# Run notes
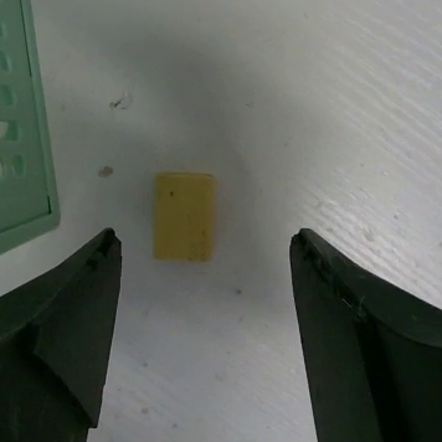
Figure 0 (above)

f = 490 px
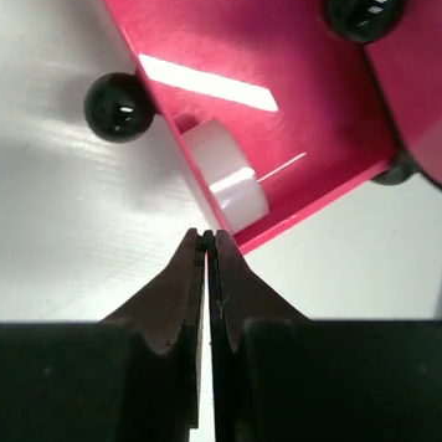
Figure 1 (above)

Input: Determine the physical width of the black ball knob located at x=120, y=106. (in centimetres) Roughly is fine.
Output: 3 cm or so.
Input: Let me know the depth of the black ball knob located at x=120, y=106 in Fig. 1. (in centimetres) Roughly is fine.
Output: 20 cm from the camera.
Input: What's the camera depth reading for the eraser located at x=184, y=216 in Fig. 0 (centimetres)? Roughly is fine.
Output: I'd say 19 cm.
